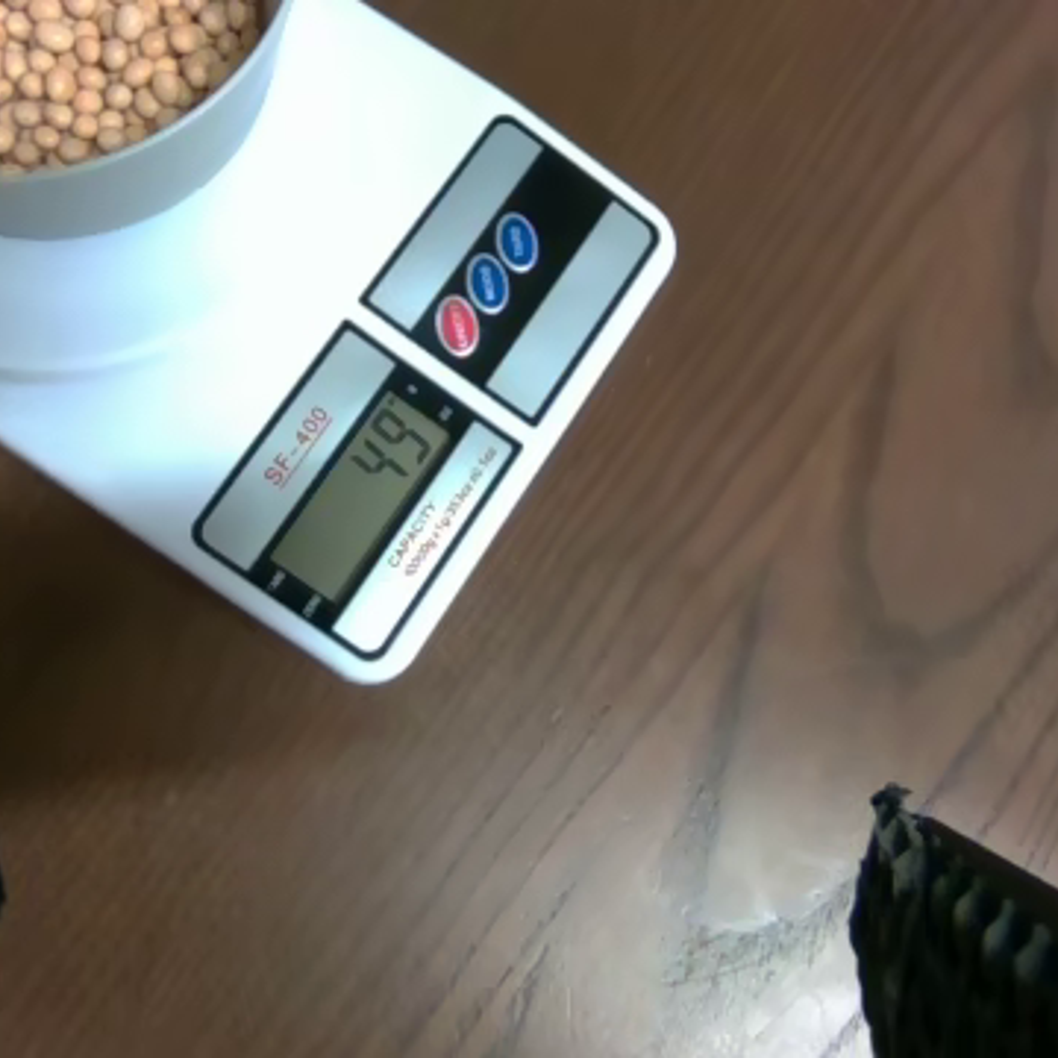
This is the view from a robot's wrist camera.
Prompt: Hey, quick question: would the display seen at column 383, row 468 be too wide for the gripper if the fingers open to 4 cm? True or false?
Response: False

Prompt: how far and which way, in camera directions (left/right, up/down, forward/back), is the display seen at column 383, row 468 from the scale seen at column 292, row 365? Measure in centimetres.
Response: Right: 2.2 cm, down: 2.5 cm, forward: 0.1 cm

